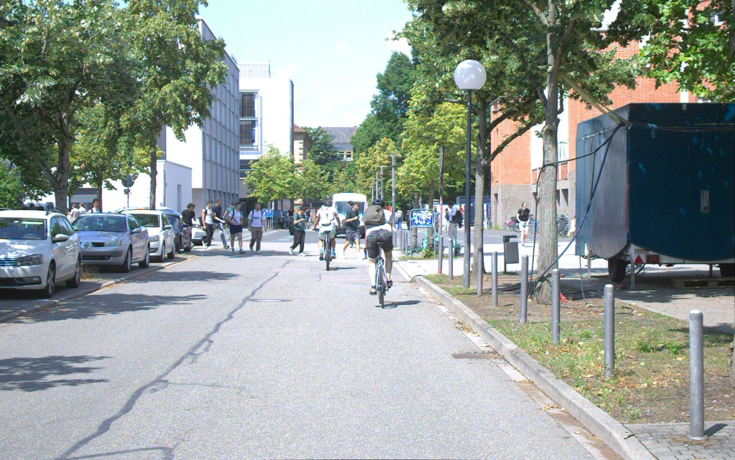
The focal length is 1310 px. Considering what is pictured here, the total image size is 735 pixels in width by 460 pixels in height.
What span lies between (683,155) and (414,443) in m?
13.7

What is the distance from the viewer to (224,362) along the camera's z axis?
42.9 feet

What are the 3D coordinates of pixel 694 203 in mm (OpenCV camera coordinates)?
(5305, -344, 21151)

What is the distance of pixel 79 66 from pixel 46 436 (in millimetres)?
18647

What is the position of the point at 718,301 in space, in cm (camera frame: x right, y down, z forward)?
(505, 107, 1874)

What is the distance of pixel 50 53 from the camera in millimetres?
26440

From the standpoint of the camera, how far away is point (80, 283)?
24.9m

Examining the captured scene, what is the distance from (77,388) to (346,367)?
2696mm

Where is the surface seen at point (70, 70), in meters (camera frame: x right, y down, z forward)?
(-5.83, -3.03, 25.95)

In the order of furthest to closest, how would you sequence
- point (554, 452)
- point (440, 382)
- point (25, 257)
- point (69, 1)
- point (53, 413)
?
point (69, 1)
point (25, 257)
point (440, 382)
point (53, 413)
point (554, 452)

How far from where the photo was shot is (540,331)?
15212mm

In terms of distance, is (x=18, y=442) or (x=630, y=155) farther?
(x=630, y=155)

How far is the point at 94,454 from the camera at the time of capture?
8099 millimetres

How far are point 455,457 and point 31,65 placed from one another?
19.7m

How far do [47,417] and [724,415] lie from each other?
484 centimetres

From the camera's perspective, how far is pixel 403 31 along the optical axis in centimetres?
2764

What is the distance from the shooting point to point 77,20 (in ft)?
87.4

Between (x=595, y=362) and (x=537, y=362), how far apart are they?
1089 millimetres

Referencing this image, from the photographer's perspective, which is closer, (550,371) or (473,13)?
(550,371)

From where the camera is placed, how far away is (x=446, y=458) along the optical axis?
7.97m

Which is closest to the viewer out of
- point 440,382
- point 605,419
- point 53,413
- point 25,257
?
point 605,419

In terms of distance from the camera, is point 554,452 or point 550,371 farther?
point 550,371

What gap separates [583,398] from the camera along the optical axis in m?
10.0
